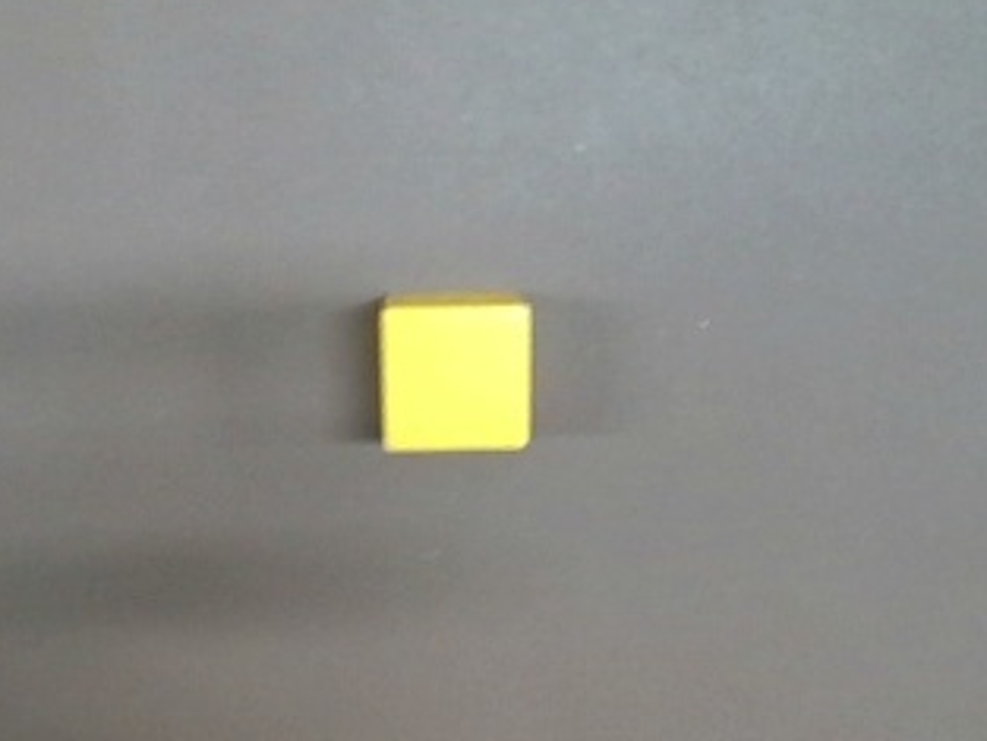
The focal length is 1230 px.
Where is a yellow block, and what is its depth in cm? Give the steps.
Position in the image: (452, 348)
Opposite edges: (454, 294), (458, 448)
Apparent size = √((458 − 454)² + (448 − 294)²) = 154 px
Real size ≈ 5.5 cm
Distance = focal length × real size / apparent size = 1230 × 5.5 / 154 = 43.9 cm
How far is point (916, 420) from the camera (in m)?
0.470
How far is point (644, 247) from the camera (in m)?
0.454
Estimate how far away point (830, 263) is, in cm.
45.4
